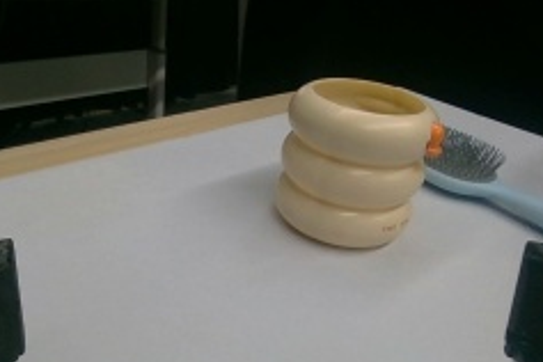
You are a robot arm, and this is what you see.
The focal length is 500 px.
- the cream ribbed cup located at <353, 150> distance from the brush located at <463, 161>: 7.6 inches
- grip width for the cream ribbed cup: 3.8 inches
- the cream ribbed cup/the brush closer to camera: The cream ribbed cup
